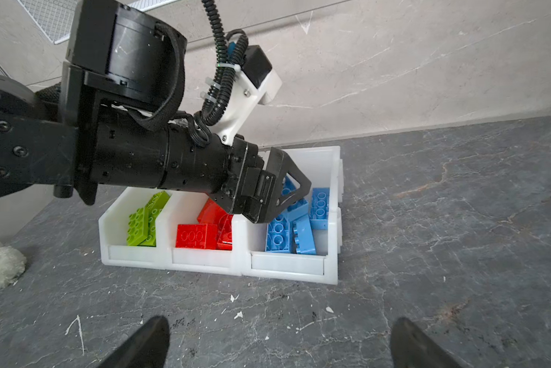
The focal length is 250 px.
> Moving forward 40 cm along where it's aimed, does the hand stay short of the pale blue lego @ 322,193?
no
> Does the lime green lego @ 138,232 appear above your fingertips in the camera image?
yes
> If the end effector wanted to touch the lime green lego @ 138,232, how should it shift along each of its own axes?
left: 21.7 cm, then down: 14.8 cm, then forward: 25.6 cm
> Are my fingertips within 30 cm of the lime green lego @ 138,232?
no
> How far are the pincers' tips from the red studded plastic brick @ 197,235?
about 28.5 cm
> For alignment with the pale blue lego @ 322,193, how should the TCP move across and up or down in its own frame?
right: 6.9 cm, then down: 9.8 cm
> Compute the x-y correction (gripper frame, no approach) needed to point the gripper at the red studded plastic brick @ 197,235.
left: 11.4 cm, then down: 13.2 cm
